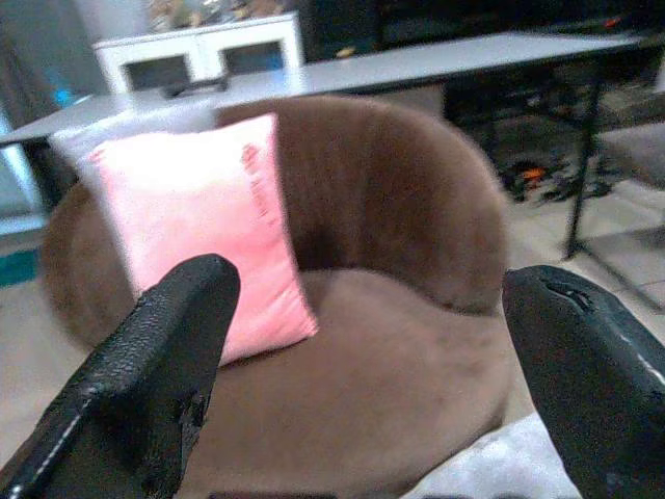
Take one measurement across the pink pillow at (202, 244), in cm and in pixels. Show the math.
True span ≈ 25.3 cm
Edges: (124, 260), (287, 228)
Apparent span = √((287 − 124)² + (260 − 228)²) = 166 px
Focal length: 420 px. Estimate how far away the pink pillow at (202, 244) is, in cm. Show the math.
Depth = focal length × true span / apparent span = 420 × 25.3 / 166 = 64.0 cm
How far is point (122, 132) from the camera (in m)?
0.707
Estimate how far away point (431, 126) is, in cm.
84.1
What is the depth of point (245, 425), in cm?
60.0
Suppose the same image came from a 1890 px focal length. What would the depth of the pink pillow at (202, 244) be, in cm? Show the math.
Depth = focal length × true span / apparent span = 1890 × 25.3 / 166 = 288.1 cm
